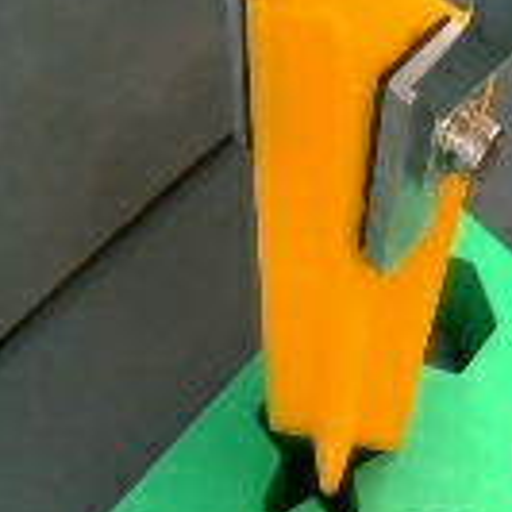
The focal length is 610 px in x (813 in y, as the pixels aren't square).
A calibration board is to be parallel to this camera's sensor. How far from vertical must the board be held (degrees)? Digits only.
52
